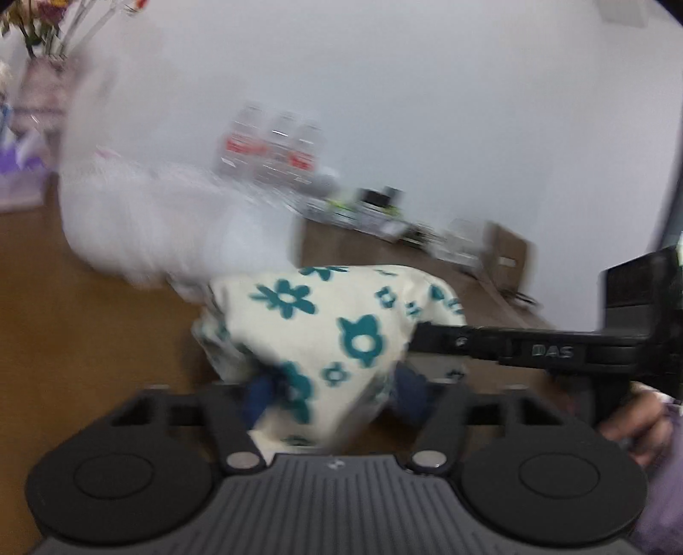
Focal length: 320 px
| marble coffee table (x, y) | Not in this picture |
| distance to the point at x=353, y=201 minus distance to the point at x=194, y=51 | 14.3 inches |
